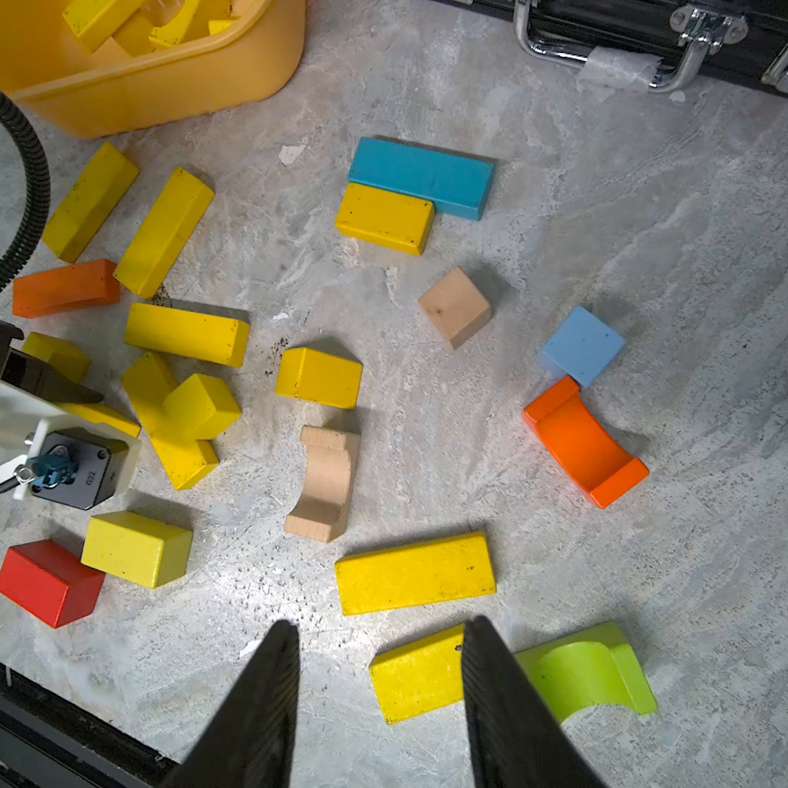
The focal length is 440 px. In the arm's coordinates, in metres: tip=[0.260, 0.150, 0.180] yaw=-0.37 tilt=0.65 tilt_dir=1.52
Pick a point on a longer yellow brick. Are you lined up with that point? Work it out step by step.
Longer yellow brick: pixel (440, 570)
Going straight down, the gripper lands at: (436, 526)
Offset right in the image ≈ 0.003 m
Offset up in the image ≈ -0.021 m
Image right, in the arm's axes = (cos(yaw), sin(yaw)) = (cos(-0.37), sin(-0.37)) = (0.932, -0.362)
Image up, in the arm's axes = (-sin(yaw), cos(yaw)) = (0.362, 0.932)
Move = offset right · image right + offset up · image up = 0.003 · (0.932, -0.362) + (-0.021) · (0.362, 0.932) = (-0.005, -0.021) m
Goal = tip + move = (0.260, 0.150) + (-0.005, -0.021) = (0.255, 0.129) m
Length of the move = √((-0.005)² + (-0.021)²) = 0.022 m
Lined up (within 0.02 m)? 0.022 ≥ 0.02, so no
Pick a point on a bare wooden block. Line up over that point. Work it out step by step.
Bare wooden block: pixel (317, 518)
Going straight down, the gripper lands at: (436, 526)
Offset right in the image ≈ -0.068 m
Offset up in the image ≈ 0.004 m
Image right, in the arm's axes = (cos(yaw), sin(yaw)) = (cos(-0.37), sin(-0.37)) = (0.932, -0.362)
Image up, in the arm's axes = (-sin(yaw), cos(yaw)) = (0.362, 0.932)
Move = offset right · image right + offset up · image up = -0.068 · (0.932, -0.362) + 0.004 · (0.362, 0.932) = (-0.062, 0.028) m
Goal = tip + move = (0.260, 0.150) + (-0.062, 0.028) = (0.198, 0.178) m
Length of the move = √((-0.062)² + 0.028²) = 0.068 m
Lined up to begin with (within 0.02 m)? 0.068 ≥ 0.02, so no
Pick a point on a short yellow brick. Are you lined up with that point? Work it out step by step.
Short yellow brick: pixel (138, 548)
Going straight down, the gripper lands at: (436, 526)
Offset right in the image ≈ -0.185 m
Offset up in the image ≈ -0.017 m
Image right, in the arm's axes = (cos(yaw), sin(yaw)) = (cos(-0.37), sin(-0.37)) = (0.932, -0.362)
Image up, in the arm's axes = (-sin(yaw), cos(yaw)) = (0.362, 0.932)
Move = offset right · image right + offset up · image up = -0.185 · (0.932, -0.362) + (-0.017) · (0.362, 0.932) = (-0.179, 0.051) m
Goal = tip + move = (0.260, 0.150) + (-0.179, 0.051) = (0.081, 0.201) m
Length of the move = √((-0.179)² + 0.051²) = 0.186 m
Lined up (within 0.02 m)? 0.186 ≥ 0.02, so no
